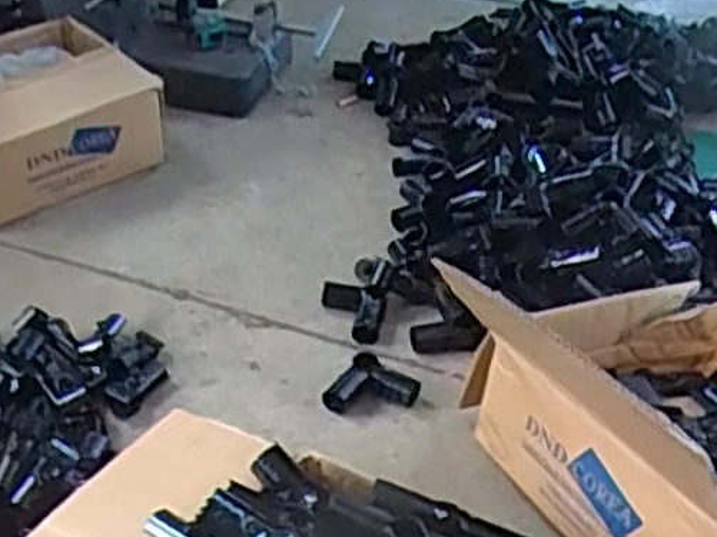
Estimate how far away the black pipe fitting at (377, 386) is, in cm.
112.0
